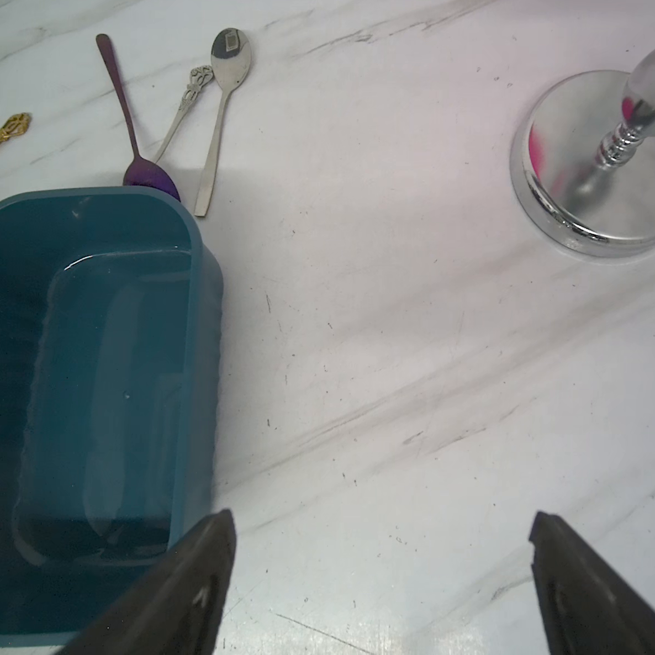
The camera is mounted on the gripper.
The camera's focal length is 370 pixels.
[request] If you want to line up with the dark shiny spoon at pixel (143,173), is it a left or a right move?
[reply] left
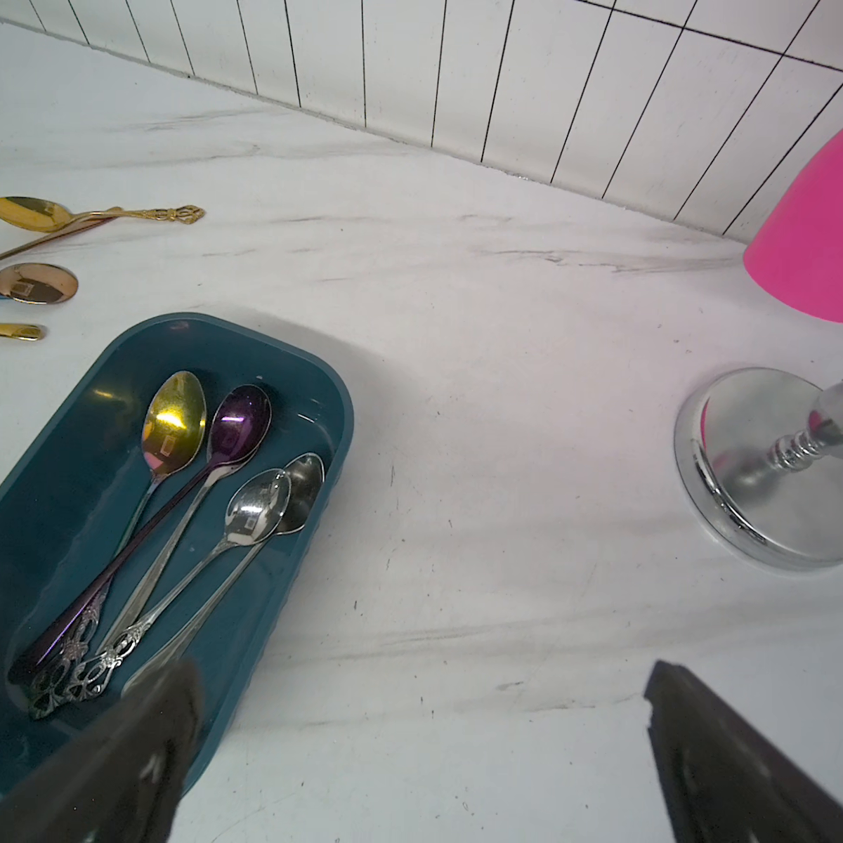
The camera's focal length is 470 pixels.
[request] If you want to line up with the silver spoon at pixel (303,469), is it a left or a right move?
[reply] left
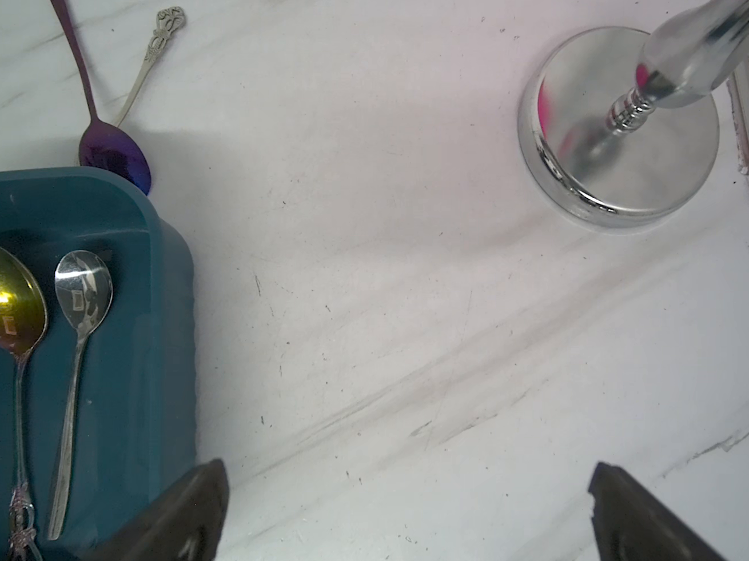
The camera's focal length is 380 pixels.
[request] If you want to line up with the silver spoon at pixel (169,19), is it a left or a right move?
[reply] left
